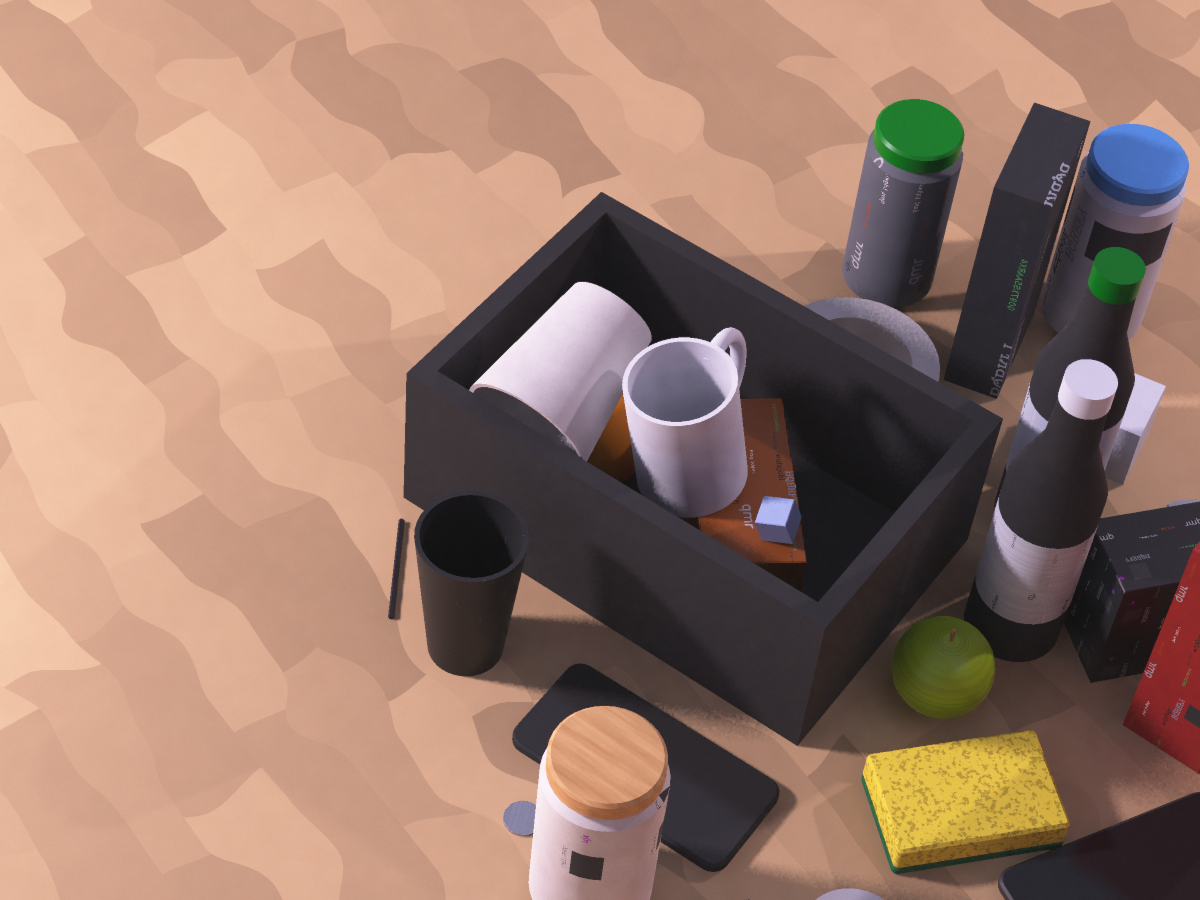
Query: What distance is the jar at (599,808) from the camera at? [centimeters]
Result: 138
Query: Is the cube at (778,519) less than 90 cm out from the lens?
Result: No
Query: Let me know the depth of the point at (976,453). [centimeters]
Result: 159
